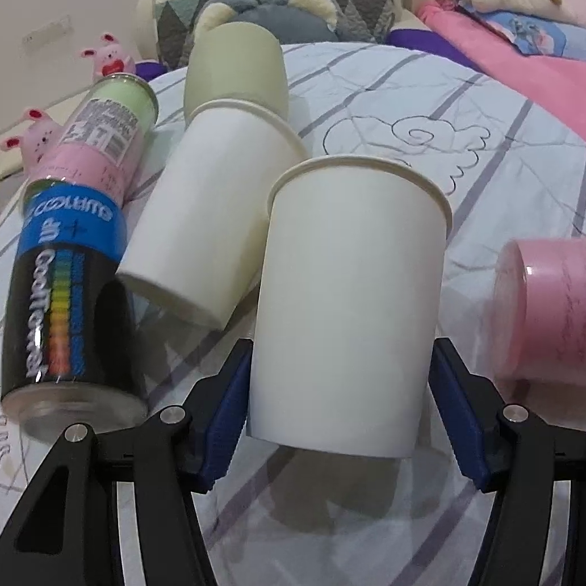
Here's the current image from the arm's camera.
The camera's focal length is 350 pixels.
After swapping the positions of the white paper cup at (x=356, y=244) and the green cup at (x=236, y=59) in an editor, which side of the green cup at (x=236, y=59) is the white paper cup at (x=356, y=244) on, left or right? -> left
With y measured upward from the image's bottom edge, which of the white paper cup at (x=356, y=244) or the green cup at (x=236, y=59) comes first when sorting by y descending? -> the green cup
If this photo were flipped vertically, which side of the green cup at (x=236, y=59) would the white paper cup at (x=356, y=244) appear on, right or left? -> right
